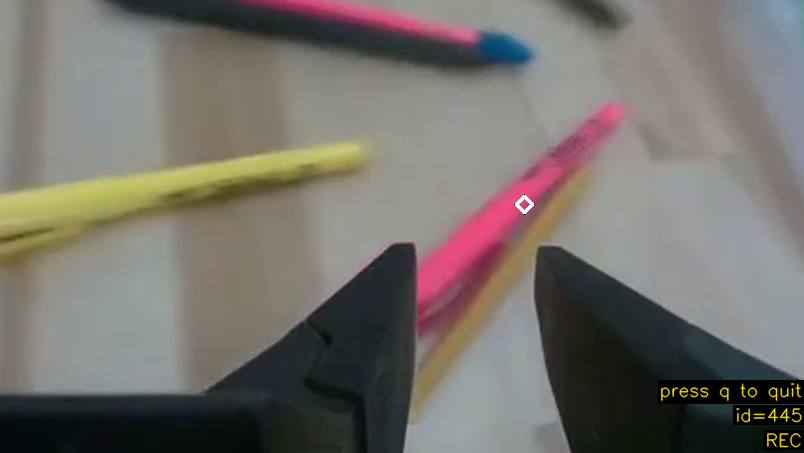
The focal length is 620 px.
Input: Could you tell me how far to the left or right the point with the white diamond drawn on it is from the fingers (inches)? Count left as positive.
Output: -1.0
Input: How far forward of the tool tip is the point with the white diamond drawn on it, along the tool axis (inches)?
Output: 3.9
